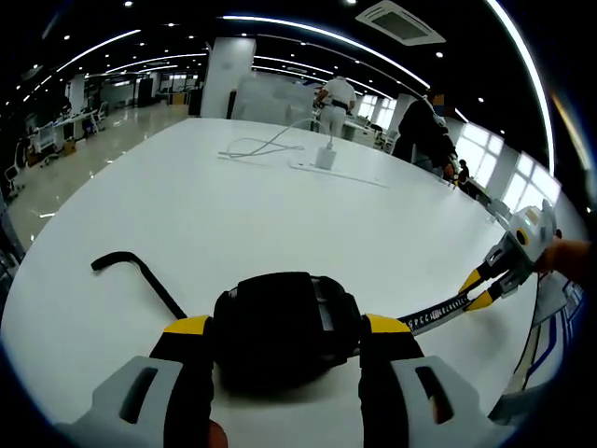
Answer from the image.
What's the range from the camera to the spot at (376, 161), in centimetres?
75.8 cm.
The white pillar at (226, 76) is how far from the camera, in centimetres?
281.7 cm.
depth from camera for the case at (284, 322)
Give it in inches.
3.0 in.
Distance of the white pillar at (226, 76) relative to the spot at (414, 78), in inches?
178.2 in.
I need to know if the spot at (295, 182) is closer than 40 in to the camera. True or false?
True.
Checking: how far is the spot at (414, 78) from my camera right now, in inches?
128.2 in.
